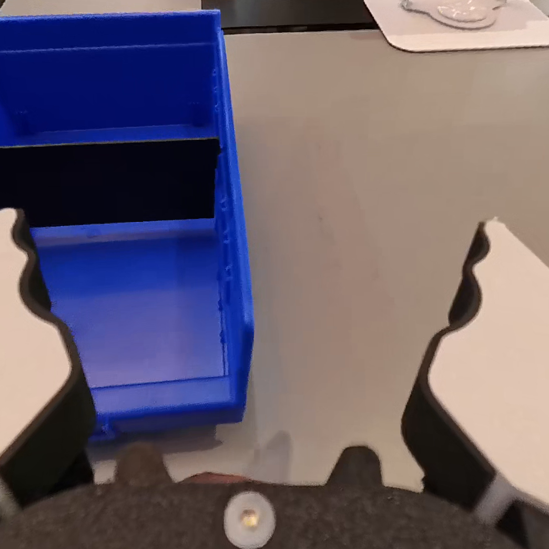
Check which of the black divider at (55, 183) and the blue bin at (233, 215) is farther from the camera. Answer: The black divider.
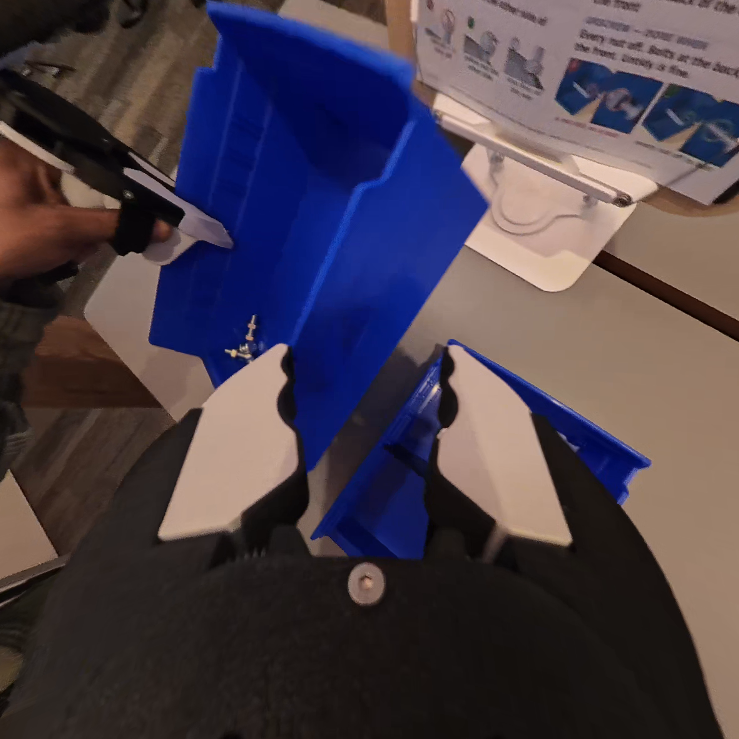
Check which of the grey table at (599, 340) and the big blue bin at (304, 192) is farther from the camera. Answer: The grey table.
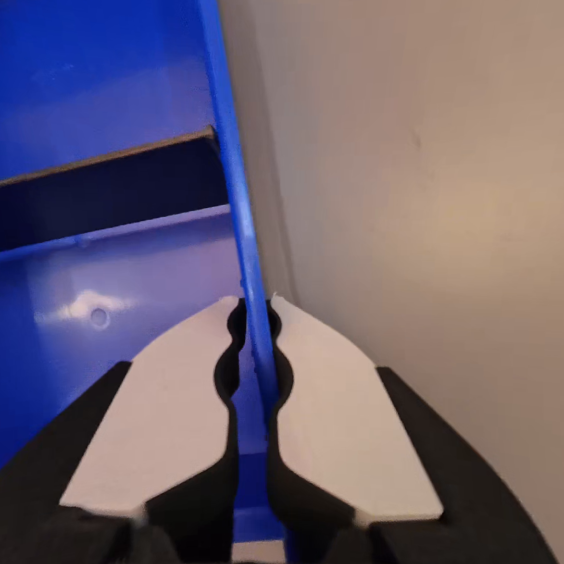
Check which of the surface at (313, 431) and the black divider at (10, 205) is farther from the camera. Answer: The black divider at (10, 205).
